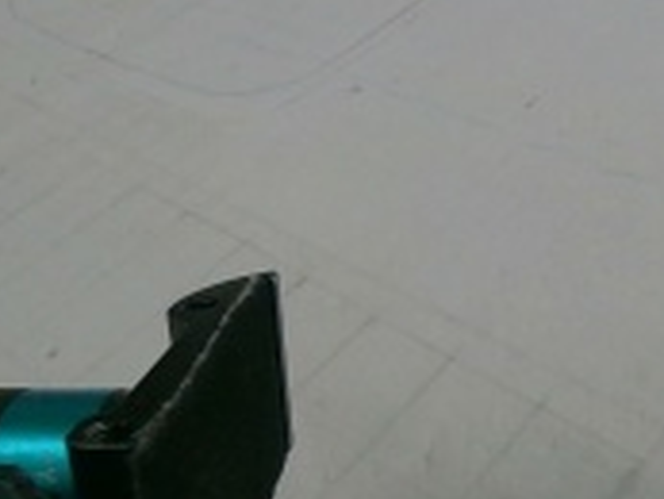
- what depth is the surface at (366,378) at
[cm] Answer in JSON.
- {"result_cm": 15.2}
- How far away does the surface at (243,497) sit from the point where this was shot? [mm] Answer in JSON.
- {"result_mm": 87}
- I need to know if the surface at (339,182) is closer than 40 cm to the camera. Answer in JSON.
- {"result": true}
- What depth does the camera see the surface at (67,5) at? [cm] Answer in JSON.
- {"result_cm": 29.7}
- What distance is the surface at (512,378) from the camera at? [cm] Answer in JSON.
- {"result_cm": 14.4}
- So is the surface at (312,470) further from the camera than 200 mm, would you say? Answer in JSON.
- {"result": false}
